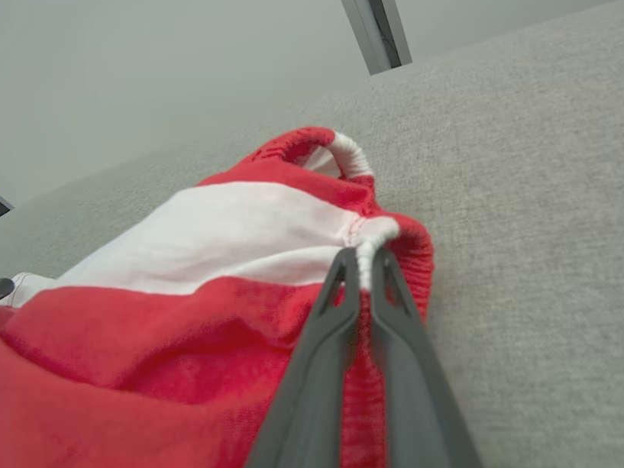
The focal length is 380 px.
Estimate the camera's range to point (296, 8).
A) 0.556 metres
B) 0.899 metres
A
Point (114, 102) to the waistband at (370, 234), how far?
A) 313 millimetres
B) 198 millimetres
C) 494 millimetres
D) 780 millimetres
D
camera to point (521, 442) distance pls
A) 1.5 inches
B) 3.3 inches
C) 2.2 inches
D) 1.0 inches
B
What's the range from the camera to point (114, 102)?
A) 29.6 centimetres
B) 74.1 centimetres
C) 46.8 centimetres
B
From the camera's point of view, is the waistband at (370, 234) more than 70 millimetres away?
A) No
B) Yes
B
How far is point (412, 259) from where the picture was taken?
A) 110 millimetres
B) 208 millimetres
A
